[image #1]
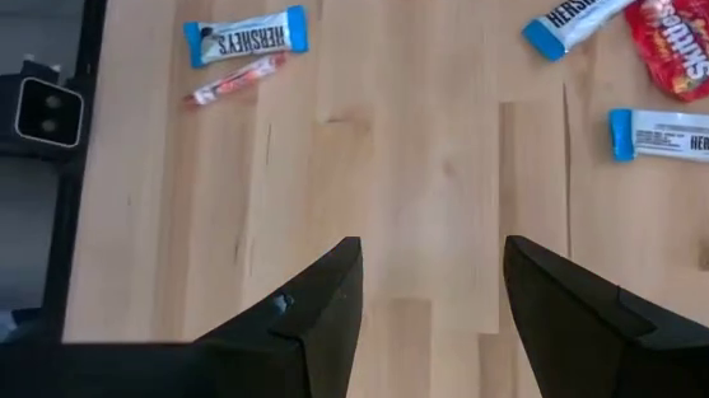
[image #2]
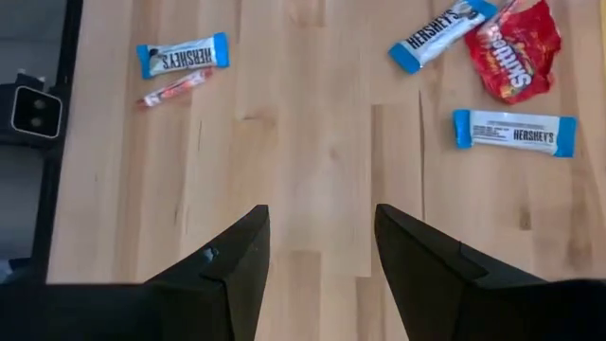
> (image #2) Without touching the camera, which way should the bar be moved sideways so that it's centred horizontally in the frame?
left
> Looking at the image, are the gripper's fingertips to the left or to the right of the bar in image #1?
left
